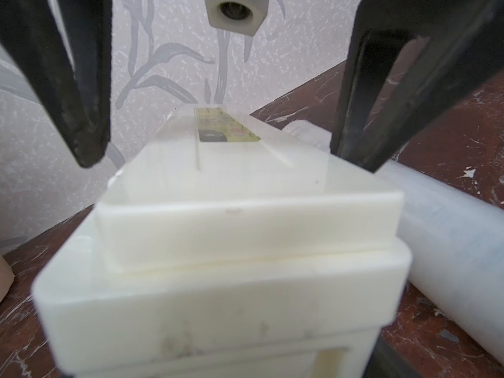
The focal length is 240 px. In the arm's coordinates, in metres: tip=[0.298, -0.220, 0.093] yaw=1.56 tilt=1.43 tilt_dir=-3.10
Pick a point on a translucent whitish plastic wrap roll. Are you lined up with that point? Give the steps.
Translucent whitish plastic wrap roll: pixel (499, 271)
Where the gripper would land, going straight down: (239, 337)
Gap right in the picture ≈ 0.114 m
Gap up in the picture ≈ 0.023 m
Picture right, in the arm's axes = (cos(yaw), sin(yaw)) = (cos(1.56), sin(1.56)) = (0.011, 1.000)
Picture up, in the arm's axes = (-sin(yaw), cos(yaw)) = (-1.000, 0.011)
Move = gap right * picture right + gap up * picture up = 0.114 * (0.011, 1.000) + 0.023 * (-1.000, 0.011) = (-0.022, 0.114) m
Target = tip + move = (0.298, -0.220) + (-0.022, 0.114) = (0.276, -0.106) m
Length of the move = sqrt((-0.022)^2 + 0.114^2) = 0.116 m
Lined up (within 0.02 m)? 0.116 >= 0.02, so no
